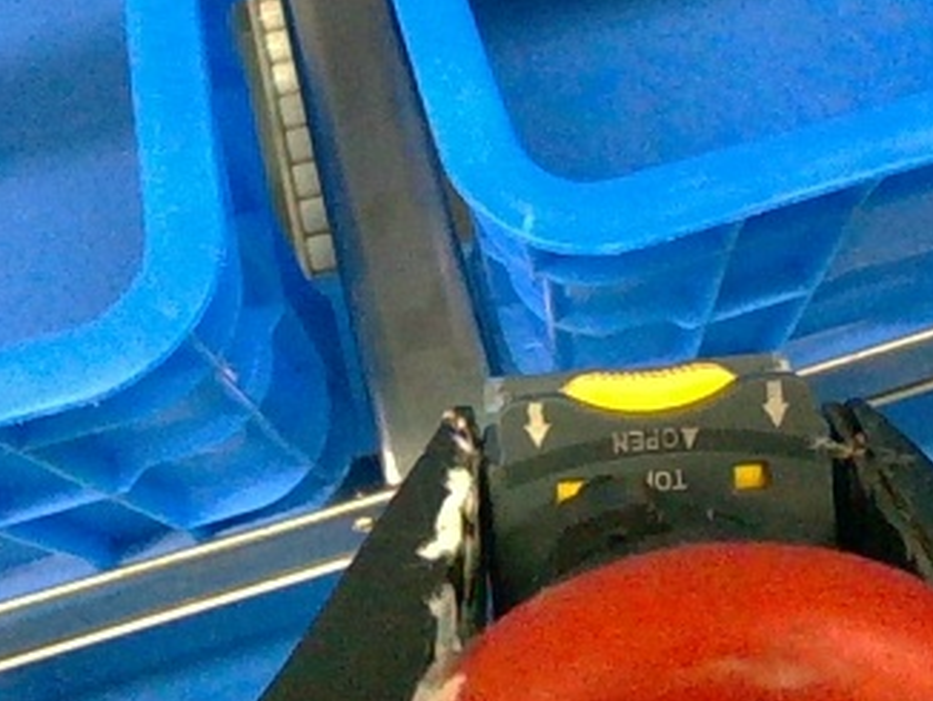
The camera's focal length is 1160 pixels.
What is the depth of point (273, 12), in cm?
41.4
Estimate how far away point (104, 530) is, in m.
0.31
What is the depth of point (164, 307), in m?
0.21
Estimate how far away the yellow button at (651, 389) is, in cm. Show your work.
True size ~ 1.2 cm
Opposite edges: (568, 397), (725, 383)
Apparent size = sqrt((725 - 568)**2 + (397 - 383)**2) = 158 px
Depth = focal length * true size / apparent size = 1160 * 1.2 / 158 = 8.8 cm
